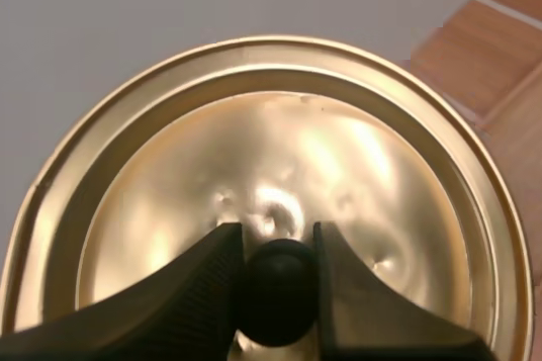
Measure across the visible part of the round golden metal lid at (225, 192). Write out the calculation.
Actual size ≈ 16.7 cm
Edges: (38, 177), (516, 216)
Size in pixels = √((516 - 38)² + (216 - 177)²) = 480 px
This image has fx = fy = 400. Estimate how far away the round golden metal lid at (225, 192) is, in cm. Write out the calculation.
Distance from the camera = focal length · actual size / size in pixels = 400 · 16.7 / 480 = 13.9 cm
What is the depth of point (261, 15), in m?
0.352
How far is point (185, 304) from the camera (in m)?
0.079
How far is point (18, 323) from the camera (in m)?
0.126
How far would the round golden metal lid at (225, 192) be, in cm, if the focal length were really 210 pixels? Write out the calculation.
Distance from the camera = focal length · actual size / size in pixels = 210 · 16.7 / 480 = 7.3 cm
